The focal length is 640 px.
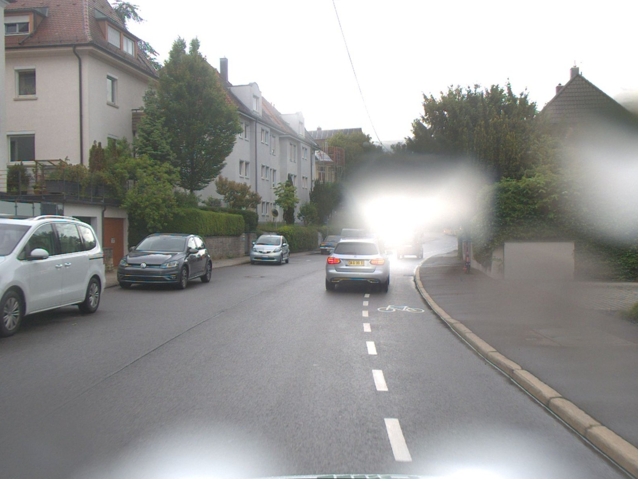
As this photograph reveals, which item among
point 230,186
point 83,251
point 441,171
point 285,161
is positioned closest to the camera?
point 83,251

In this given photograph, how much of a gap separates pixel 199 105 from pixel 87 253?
23.1 m

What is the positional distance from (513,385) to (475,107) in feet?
90.1

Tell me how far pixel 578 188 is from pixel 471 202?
789cm

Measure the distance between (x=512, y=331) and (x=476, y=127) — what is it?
2142 centimetres

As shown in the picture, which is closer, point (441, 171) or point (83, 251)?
point (83, 251)

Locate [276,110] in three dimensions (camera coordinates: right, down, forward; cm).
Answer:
(-436, -1267, 6654)

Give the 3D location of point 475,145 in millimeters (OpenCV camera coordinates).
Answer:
(6976, -3998, 28410)

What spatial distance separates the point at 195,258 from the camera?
726 inches

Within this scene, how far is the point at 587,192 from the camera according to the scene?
21.0 m

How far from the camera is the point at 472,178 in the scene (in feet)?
93.4

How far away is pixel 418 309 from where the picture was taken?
13472mm

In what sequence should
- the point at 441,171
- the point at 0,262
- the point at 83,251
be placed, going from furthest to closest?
the point at 441,171, the point at 83,251, the point at 0,262

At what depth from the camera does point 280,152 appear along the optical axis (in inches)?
2381

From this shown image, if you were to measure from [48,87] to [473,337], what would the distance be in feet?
93.2

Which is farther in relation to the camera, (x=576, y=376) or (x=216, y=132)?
(x=216, y=132)

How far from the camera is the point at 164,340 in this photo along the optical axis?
8884mm

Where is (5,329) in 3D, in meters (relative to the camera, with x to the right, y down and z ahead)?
(-4.34, 1.19, 9.02)

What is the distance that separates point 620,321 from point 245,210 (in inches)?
1311

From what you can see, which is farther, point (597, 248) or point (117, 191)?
point (117, 191)

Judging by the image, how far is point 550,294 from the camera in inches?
582

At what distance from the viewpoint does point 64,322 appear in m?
10.5

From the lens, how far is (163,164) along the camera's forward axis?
3167cm
